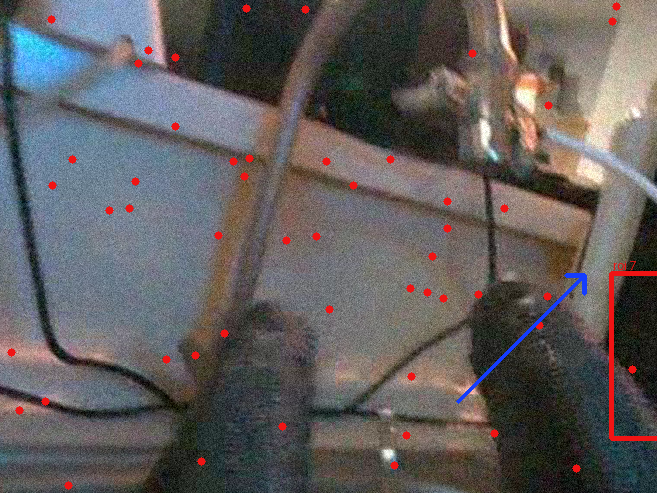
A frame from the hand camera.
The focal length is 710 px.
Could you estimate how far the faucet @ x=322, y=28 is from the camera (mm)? 436 millimeters from the camera.
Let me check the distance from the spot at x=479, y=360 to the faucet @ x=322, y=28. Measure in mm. Close to 374 millimeters.
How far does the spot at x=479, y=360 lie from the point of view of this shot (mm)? Depth: 94 millimeters.
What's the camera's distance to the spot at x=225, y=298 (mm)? 515 millimeters, roughly.
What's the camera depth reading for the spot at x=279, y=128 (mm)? It's 460 millimeters away.
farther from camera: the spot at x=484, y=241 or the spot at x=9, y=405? I think the spot at x=484, y=241.
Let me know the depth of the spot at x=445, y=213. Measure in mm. I'd estimate 607 millimeters.
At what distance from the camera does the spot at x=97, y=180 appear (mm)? The camera is 451 millimeters from the spot at x=97, y=180.
